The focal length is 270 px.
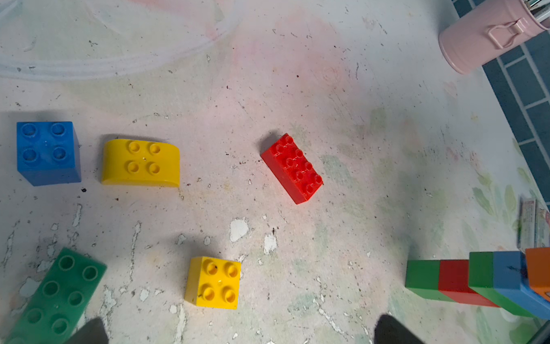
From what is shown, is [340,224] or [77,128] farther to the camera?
[340,224]

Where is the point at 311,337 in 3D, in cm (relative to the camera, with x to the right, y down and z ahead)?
(3.3, 14.6, 26.9)

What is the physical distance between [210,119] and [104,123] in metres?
0.098

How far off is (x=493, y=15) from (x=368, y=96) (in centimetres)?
28.1

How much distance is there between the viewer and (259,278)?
0.843ft

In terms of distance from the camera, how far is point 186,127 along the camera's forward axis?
258 millimetres

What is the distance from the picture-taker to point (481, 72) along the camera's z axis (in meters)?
0.617

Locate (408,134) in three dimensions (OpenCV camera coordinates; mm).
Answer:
(193, -52, 431)

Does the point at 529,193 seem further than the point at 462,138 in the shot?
Yes

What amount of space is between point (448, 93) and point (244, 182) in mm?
444

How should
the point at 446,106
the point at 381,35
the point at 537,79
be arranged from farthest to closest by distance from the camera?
1. the point at 537,79
2. the point at 446,106
3. the point at 381,35

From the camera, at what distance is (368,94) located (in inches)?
16.19

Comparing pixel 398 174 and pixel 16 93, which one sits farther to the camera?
pixel 398 174

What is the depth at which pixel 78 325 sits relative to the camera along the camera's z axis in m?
0.179

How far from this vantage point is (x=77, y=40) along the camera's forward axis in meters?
0.228

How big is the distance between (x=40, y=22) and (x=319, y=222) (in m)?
0.323

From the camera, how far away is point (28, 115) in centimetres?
19.4

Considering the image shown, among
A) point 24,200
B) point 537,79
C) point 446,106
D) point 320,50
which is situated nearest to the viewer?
point 24,200

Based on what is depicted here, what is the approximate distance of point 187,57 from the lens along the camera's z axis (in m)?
0.280

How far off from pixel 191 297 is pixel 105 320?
0.211 ft

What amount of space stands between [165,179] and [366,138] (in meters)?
0.272

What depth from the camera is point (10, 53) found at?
7.82 inches

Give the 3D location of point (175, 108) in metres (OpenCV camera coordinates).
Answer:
(-0.099, -0.058, 0.257)
